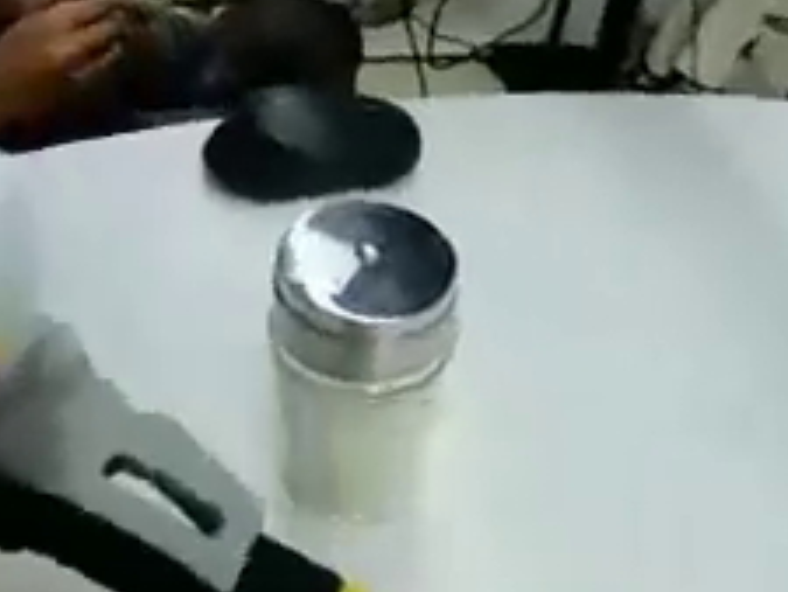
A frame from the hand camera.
Question: Which one is more distant from the lens: the metal lid at x=358, y=274 or the dark mouse at x=288, y=145?
Answer: The dark mouse

Question: Let's figure out how wide the metal lid at x=358, y=274 is.
Answer: 42mm

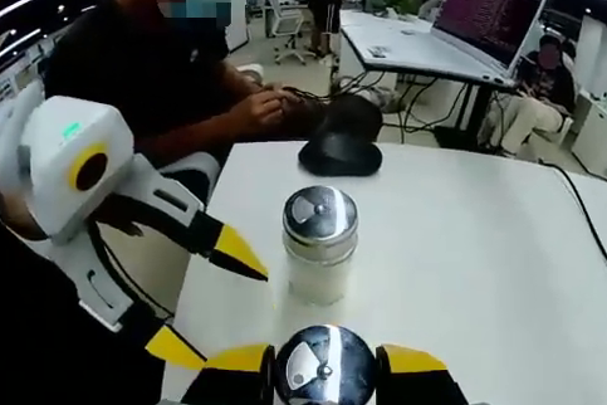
Question: Which one is more distant from the lens: the dark mouse at x=332, y=154 or the metal lid at x=326, y=364?
Answer: The dark mouse

